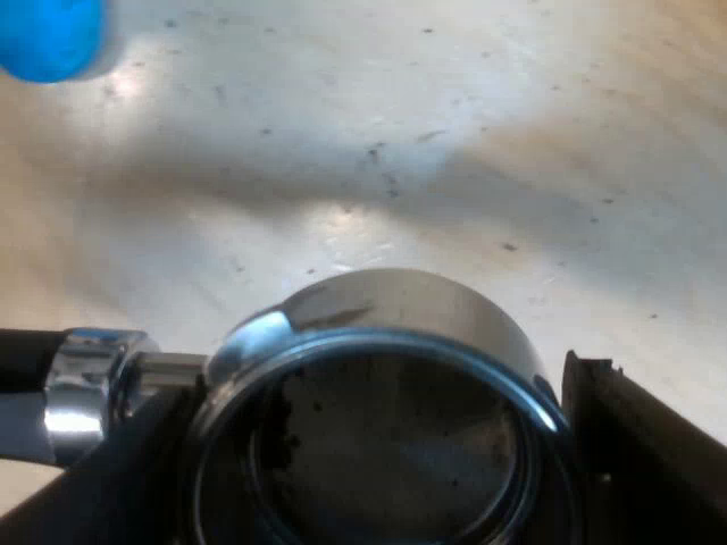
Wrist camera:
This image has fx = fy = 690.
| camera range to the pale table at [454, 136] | 21.5 cm |
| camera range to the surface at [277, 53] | 22.2 cm |
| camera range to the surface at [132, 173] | 24.8 cm |
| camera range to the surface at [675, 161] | 20.2 cm |
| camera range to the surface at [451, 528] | 13.1 cm |
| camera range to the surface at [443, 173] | 22.0 cm |
